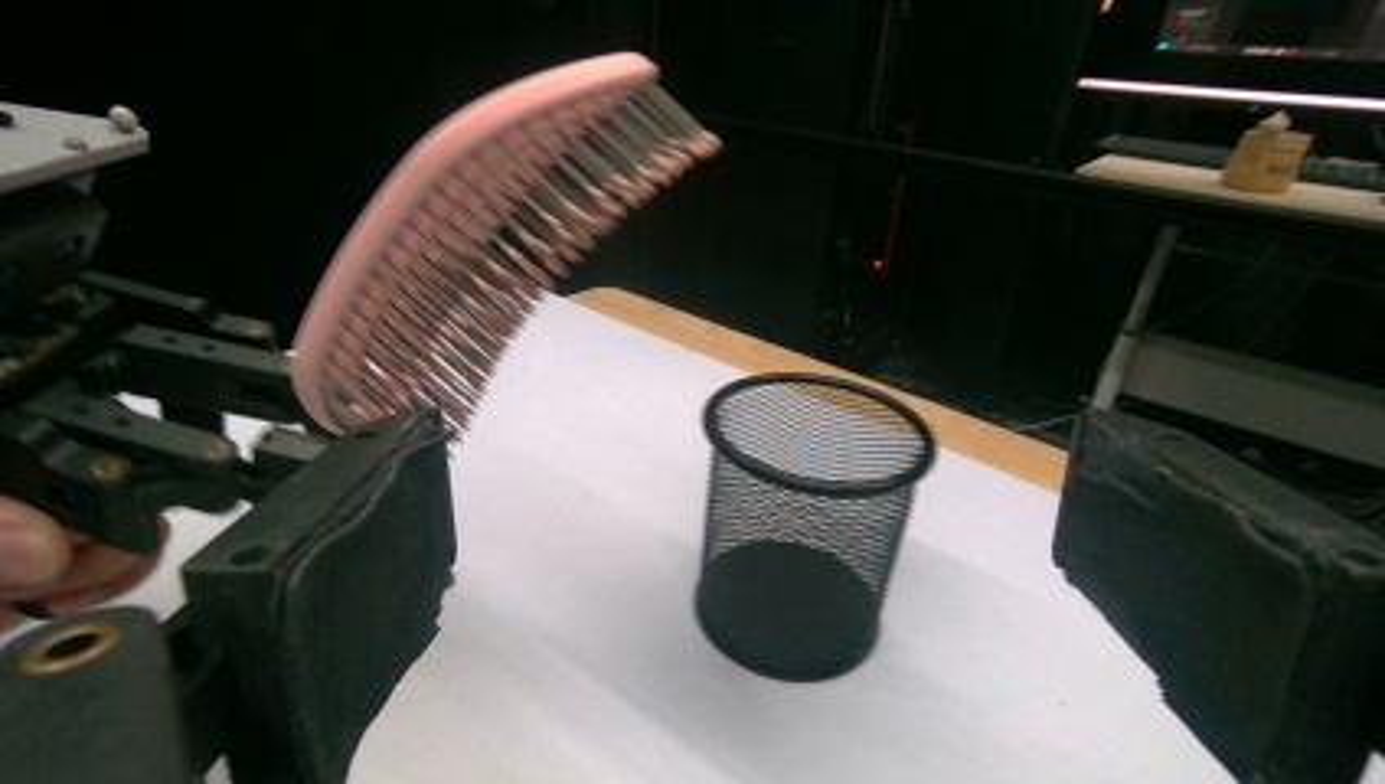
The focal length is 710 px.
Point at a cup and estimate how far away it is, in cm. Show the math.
Pixel: (824, 449)
Edges: (745, 665), (837, 379)
Span in the image = sqrt((837 - 745)^2 + (665 - 379)^2) = 300 px
Real span: about 12.6 cm
Depth = focal length * real span / span in the image = 710 * 12.6 / 300 = 29.8 cm
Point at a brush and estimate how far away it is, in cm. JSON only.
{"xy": [498, 204], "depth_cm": 14.5}
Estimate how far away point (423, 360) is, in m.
0.162
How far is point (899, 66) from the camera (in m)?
1.885
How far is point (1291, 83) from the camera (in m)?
1.223
